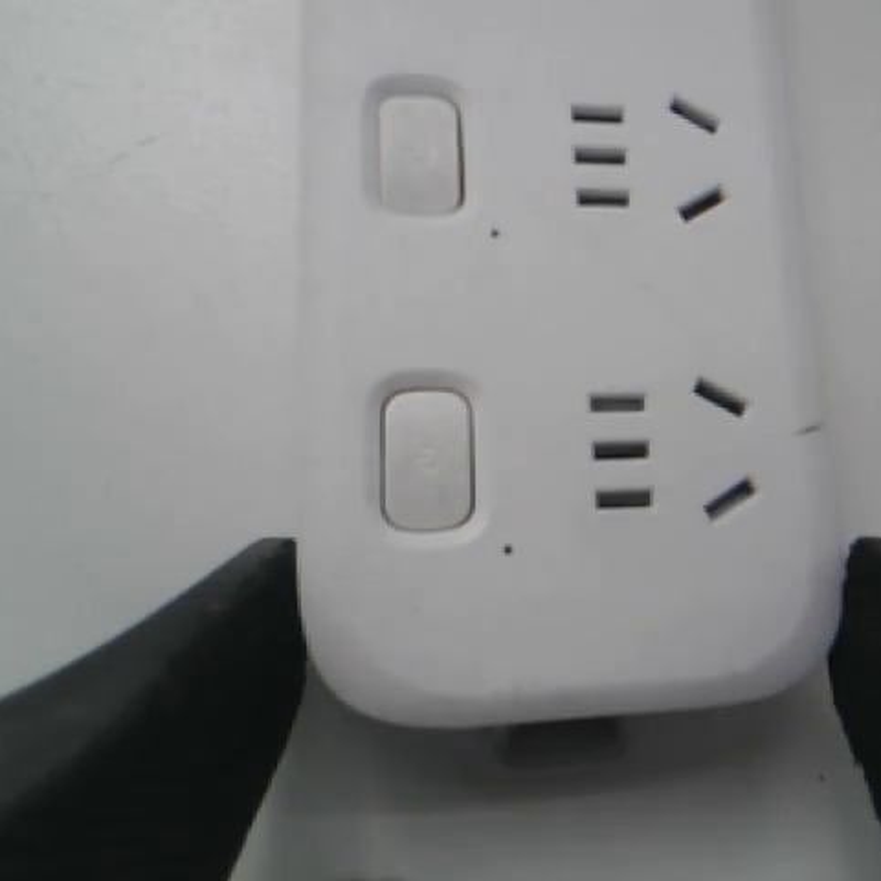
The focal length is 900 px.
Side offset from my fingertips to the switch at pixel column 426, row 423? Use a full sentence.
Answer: To be in line with the switch at pixel column 426, row 423, the fingertips should slide 1.9 cm left.
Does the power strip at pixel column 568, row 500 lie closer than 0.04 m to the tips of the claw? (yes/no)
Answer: Yes.
